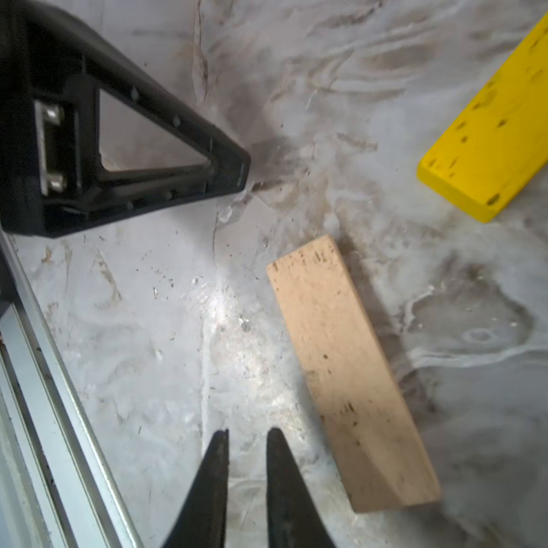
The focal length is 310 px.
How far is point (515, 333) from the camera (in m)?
0.104
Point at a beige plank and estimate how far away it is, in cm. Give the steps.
Position in the image: (387, 472)
Edge pixels: (312, 395), (388, 364)
Size in pixels = √((388 − 312)² + (395 − 364)²) = 82 px
Real size ≈ 2.9 cm
Depth = focal length × real size / size in pixels = 310 × 2.9 / 82 = 11.0 cm
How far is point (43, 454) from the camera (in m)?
0.195
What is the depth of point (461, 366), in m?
0.109
